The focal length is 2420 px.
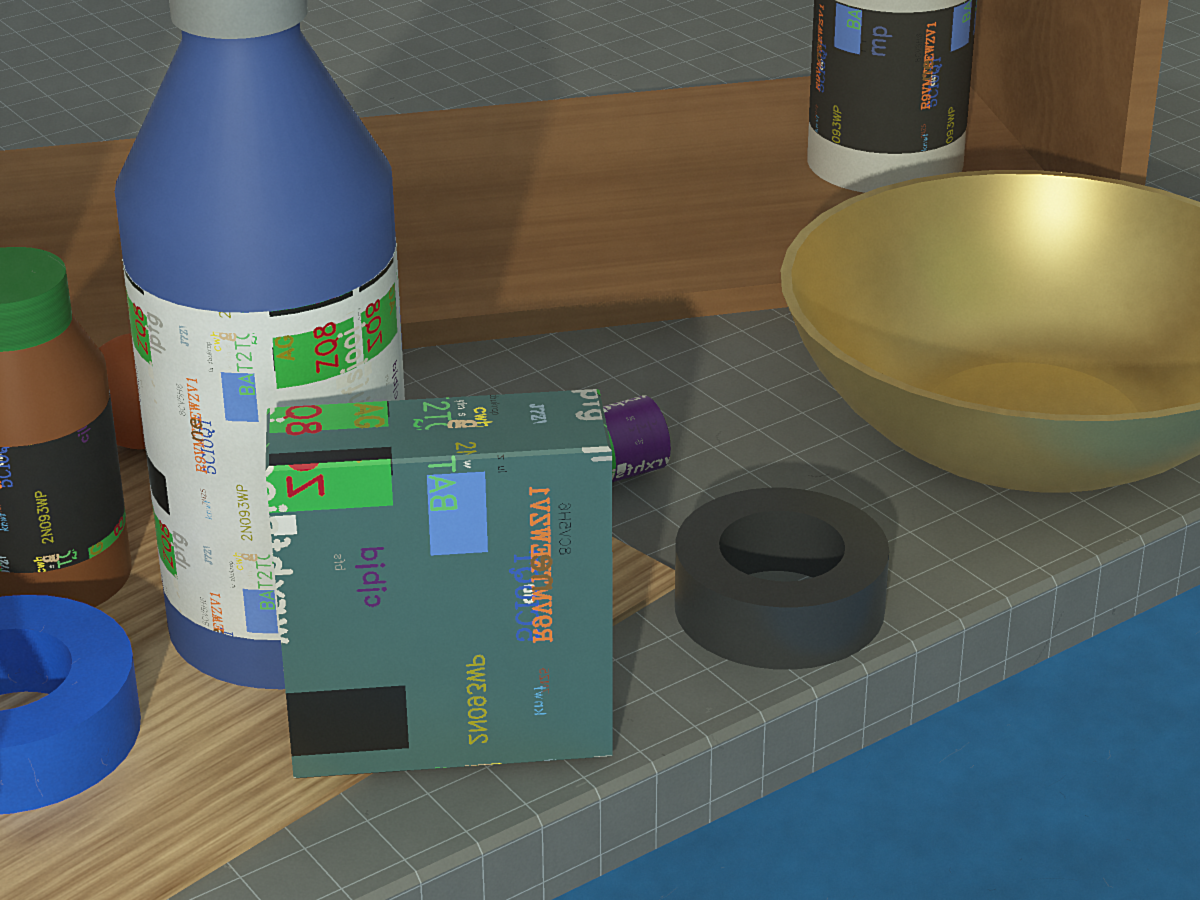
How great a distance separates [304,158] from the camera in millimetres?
529

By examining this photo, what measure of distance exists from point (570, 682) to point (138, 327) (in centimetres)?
12.8

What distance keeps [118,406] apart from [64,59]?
311 mm

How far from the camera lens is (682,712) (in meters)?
0.586

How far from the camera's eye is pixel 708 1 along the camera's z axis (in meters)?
0.982

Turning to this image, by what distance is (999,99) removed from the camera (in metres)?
0.858

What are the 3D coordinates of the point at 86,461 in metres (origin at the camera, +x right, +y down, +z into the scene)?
(-0.128, 0.003, 0.600)

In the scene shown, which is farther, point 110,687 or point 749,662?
point 749,662

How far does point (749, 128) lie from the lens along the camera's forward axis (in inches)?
33.65

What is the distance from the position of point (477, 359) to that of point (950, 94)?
188mm

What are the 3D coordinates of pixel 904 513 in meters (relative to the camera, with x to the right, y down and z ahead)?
(0.083, 0.017, 0.660)

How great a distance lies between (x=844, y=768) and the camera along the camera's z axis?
195.1 cm

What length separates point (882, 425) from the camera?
65.1 centimetres

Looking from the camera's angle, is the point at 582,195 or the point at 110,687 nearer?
the point at 110,687

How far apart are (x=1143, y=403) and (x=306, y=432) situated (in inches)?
11.08

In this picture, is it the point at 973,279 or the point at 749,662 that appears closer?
the point at 749,662

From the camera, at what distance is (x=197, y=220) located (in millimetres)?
527
